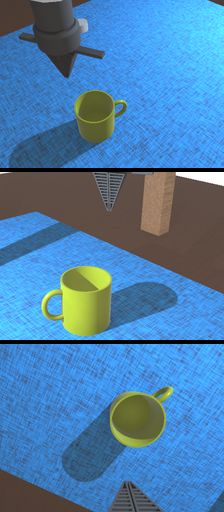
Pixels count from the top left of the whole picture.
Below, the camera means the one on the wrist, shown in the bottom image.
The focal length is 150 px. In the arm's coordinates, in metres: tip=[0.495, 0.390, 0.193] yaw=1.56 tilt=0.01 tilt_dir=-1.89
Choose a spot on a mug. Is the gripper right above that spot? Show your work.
Mug: pixel (139, 417)
Going straight down, the gripper lands at: (116, 427)
Error right in the picture ≈ 0.048 m
Error up in the picture ≈ 0.025 m
Picture right, in the arm's axes = (cos(yaw), sin(yaw)) = (cos(1.56), sin(1.56)) = (0.011, 1.000)
Picture up, in the arm's axes = (-sin(yaw), cos(yaw)) = (-1.000, 0.011)
Move = error right × picture right + error up × picture up = 0.048 × (0.011, 1.000) + 0.025 × (-1.000, 0.011) = (-0.024, 0.048) m
Goal = tip + move = (0.495, 0.390) + (-0.024, 0.048) = (0.471, 0.438) m
Length of the move = √((-0.024)² + 0.048²) = 0.054 m
Lined up (within 0.02 m)? 0.054 ≥ 0.02, so no
